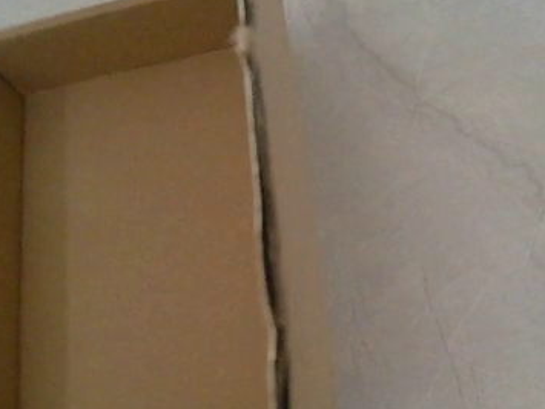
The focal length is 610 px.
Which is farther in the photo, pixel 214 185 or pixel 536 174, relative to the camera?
pixel 214 185

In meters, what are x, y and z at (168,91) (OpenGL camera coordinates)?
(-0.052, 0.056, -0.314)

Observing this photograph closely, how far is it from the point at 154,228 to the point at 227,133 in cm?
5.7

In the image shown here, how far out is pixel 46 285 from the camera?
29.2 centimetres

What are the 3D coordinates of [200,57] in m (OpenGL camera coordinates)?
(-0.035, 0.073, -0.315)

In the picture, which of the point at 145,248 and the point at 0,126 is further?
the point at 0,126

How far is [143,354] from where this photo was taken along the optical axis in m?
0.266

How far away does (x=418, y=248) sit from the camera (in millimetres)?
251

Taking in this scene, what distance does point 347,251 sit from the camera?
25.9 cm

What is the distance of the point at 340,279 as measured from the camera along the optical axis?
0.256 m

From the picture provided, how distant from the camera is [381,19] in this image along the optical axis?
0.977ft

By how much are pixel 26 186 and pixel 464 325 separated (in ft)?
0.735

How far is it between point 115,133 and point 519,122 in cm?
19.3

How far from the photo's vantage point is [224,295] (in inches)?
10.44

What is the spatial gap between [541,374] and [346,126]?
137 mm

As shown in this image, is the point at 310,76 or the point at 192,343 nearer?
the point at 192,343

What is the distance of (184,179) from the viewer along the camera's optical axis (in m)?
0.293

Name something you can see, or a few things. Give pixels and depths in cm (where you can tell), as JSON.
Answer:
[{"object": "open tray", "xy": [125, 236], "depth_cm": 29.0}, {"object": "lid", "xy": [289, 282]}]
